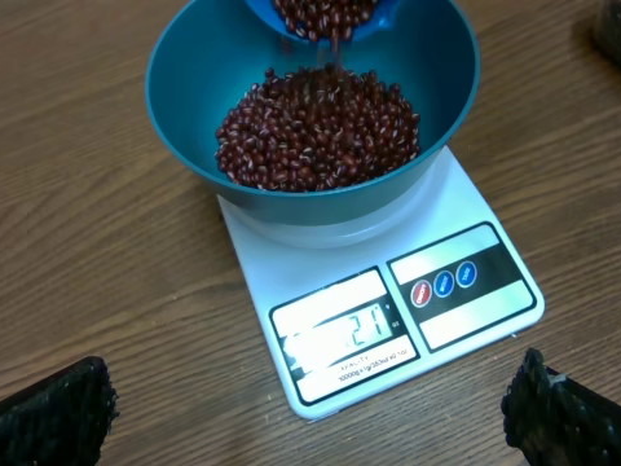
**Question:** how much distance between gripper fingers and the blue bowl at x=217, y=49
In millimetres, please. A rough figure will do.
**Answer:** roughly 228 mm

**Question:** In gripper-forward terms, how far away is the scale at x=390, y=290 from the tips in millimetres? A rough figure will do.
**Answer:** roughly 128 mm

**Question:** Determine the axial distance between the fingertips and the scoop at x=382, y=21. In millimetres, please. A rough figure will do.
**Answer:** roughly 210 mm

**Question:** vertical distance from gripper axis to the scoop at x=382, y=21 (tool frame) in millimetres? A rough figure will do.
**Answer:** up by 76 mm

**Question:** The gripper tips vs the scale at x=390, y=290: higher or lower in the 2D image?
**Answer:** lower

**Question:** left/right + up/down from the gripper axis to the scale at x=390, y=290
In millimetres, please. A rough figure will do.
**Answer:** right by 41 mm, down by 61 mm

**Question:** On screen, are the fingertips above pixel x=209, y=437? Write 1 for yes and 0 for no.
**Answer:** 1

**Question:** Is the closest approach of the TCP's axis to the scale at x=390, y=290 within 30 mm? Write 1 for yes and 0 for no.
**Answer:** 0

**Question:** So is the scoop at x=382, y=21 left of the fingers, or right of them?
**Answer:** right

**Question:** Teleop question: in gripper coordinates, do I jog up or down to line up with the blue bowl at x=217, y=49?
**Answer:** up

